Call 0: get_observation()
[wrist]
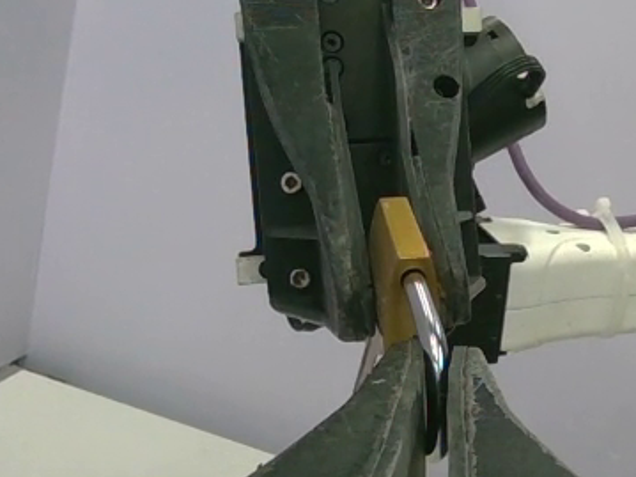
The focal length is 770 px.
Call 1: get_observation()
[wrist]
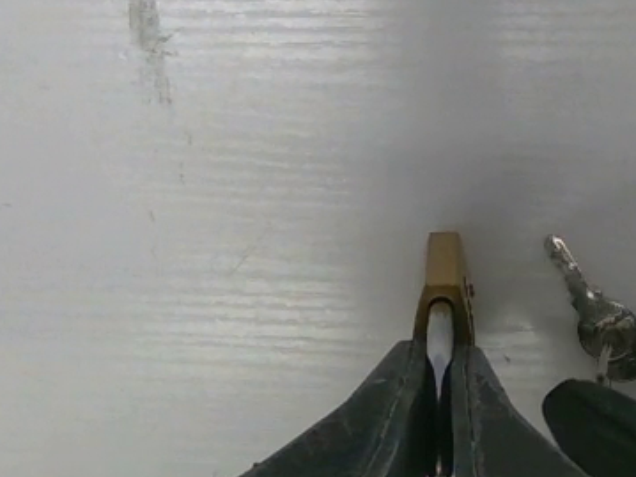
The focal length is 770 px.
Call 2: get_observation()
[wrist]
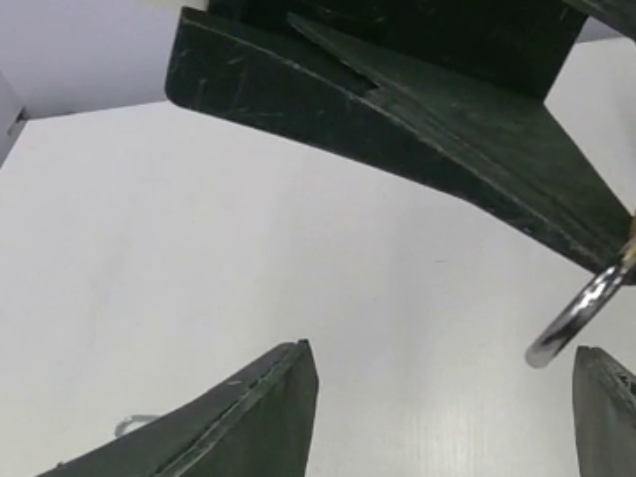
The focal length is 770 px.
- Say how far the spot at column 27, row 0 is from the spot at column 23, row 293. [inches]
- 14.1 inches.
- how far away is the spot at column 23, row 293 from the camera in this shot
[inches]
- 29.7 inches.
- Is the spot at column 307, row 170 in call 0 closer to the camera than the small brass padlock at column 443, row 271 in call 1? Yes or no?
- No.
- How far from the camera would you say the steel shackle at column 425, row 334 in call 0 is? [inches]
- 5.7 inches.
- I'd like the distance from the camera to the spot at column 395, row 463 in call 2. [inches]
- 20.5 inches.
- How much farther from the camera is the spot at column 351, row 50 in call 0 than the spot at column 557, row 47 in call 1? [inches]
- 3.3 inches.
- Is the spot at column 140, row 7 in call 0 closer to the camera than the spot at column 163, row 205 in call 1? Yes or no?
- No.
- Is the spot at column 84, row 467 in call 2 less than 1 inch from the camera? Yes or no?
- No.
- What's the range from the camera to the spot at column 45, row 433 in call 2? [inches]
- 24.8 inches.
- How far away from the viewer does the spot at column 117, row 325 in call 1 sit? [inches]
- 7.9 inches.
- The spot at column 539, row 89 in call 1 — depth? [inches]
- 6.7 inches.
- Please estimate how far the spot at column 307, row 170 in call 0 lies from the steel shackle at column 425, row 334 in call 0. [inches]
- 3.0 inches.
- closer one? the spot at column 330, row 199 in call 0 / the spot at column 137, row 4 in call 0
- The spot at column 330, row 199 in call 0.
